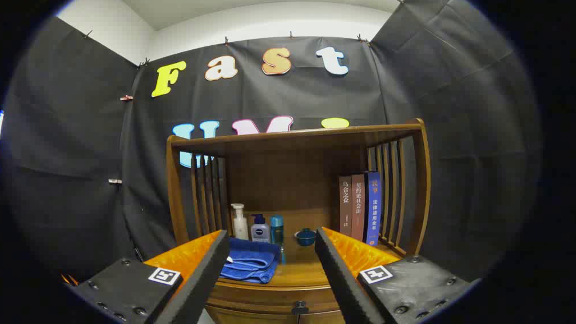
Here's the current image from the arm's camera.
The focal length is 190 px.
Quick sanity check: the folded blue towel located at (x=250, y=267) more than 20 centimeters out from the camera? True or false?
True
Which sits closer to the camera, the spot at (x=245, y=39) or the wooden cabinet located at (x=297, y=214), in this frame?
The closer one is the wooden cabinet located at (x=297, y=214).
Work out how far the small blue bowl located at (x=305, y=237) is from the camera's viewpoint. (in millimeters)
Somewhere near 542 millimeters.
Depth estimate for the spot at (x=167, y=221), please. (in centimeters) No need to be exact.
I'd say 100 centimeters.
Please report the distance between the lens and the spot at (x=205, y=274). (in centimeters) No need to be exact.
8 centimeters.
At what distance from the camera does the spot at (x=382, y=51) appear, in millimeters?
Approximately 1048 millimeters.
